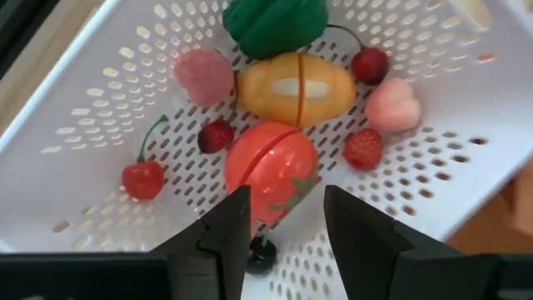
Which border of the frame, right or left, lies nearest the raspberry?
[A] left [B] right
B
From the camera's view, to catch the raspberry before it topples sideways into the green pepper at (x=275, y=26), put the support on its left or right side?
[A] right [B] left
B
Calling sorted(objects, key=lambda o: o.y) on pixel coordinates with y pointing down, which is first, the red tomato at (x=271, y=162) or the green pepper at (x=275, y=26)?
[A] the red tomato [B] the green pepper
B
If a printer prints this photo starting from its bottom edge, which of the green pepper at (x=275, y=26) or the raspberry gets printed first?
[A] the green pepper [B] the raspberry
B
